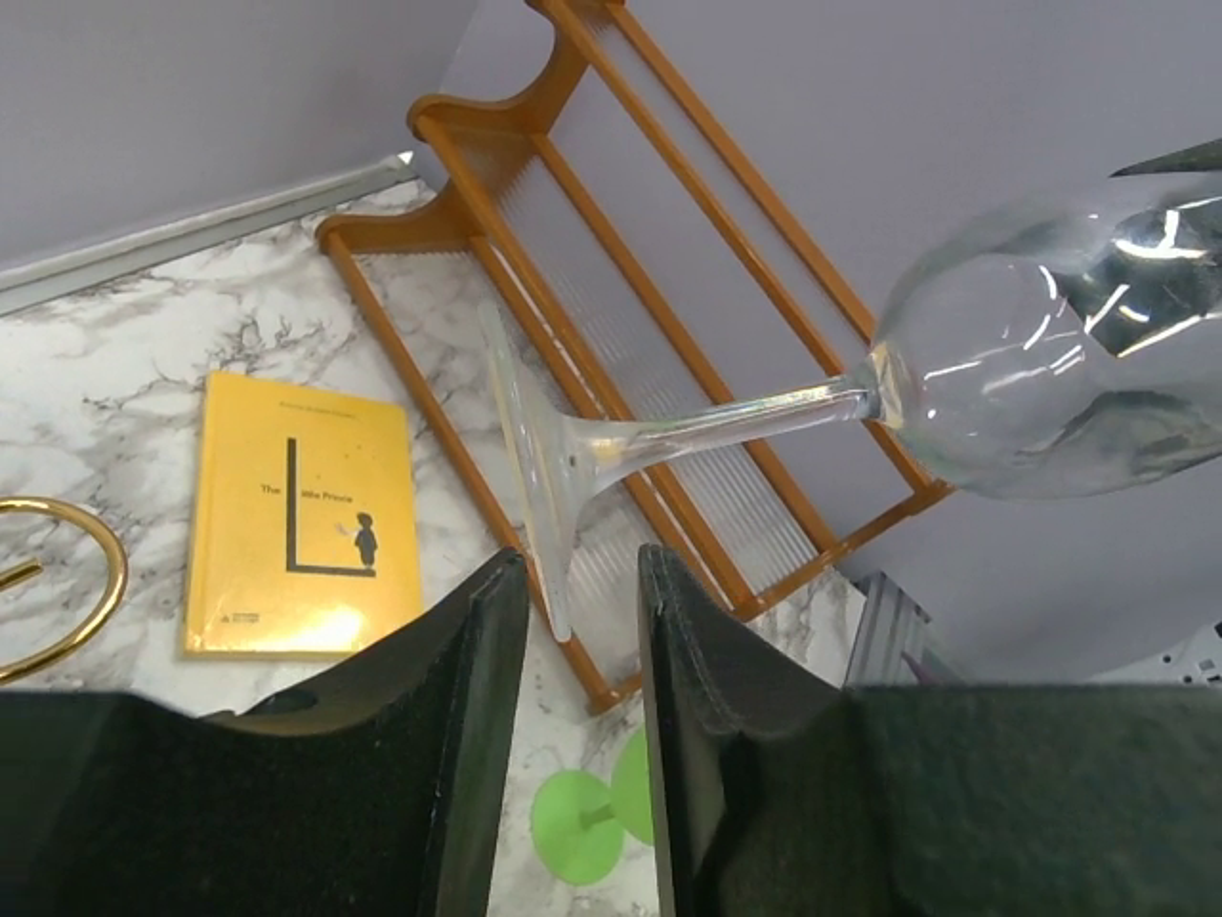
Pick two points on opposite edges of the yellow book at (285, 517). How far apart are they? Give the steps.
Real size ≈ 14.7 cm
Opposite edges: (194, 512), (414, 526)
Size in the image = √((414 − 194)² + (526 − 512)²) = 220 px
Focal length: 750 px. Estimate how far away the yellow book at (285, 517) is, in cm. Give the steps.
Distance = focal length × real size ÷ size in the image = 750 × 14.7 ÷ 220 = 50.1 cm
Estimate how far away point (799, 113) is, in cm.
69.1
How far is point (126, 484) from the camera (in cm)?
47.8
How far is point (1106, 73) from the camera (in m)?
0.562
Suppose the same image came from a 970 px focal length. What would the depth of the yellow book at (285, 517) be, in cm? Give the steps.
Distance = focal length × real size ÷ size in the image = 970 × 14.7 ÷ 220 = 64.8 cm
